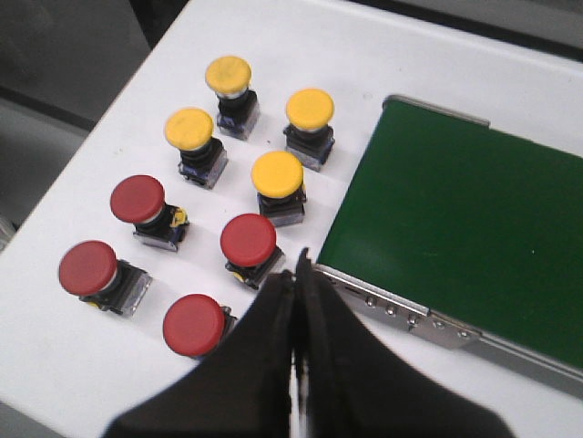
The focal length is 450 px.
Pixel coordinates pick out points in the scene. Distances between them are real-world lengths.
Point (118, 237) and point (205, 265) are 8 cm apart.
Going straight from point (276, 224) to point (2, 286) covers 23 cm.
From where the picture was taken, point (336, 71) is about 45 cm away.
